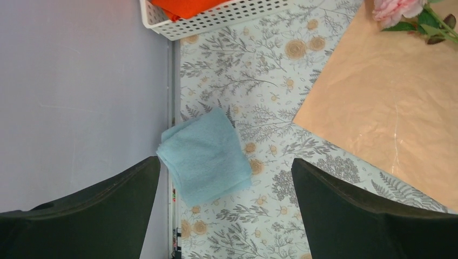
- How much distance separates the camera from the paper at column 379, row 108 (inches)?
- 16 inches
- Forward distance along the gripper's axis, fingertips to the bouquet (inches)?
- 11 inches
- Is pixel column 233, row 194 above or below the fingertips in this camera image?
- Below
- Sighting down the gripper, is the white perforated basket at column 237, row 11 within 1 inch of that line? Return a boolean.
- False
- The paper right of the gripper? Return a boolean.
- True
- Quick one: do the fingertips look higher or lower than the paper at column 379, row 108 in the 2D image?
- Lower
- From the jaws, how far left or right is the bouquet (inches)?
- Right 11 inches
